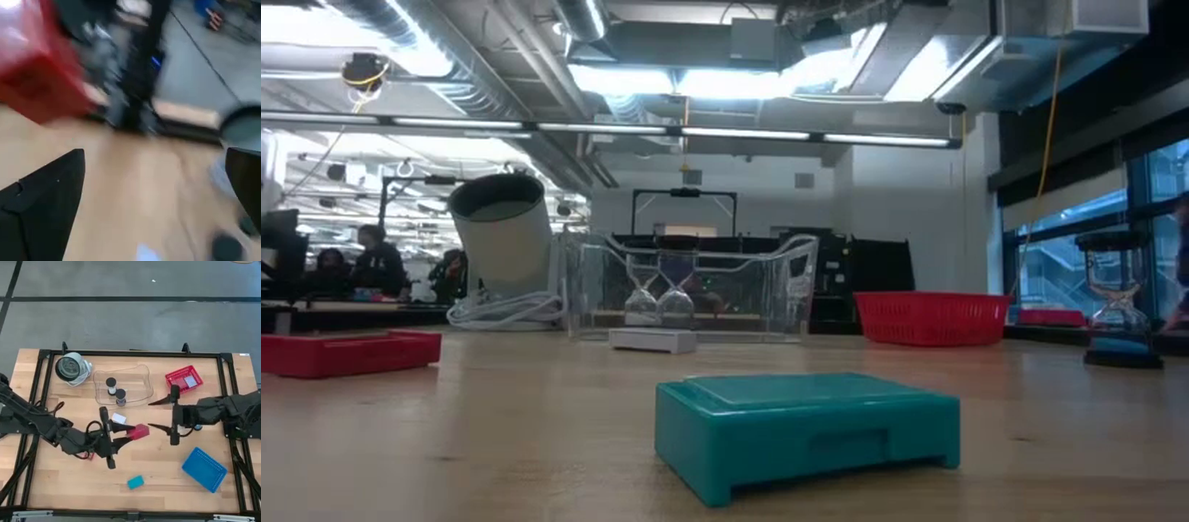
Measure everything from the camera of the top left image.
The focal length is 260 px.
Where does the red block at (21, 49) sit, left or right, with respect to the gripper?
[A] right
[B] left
[B] left

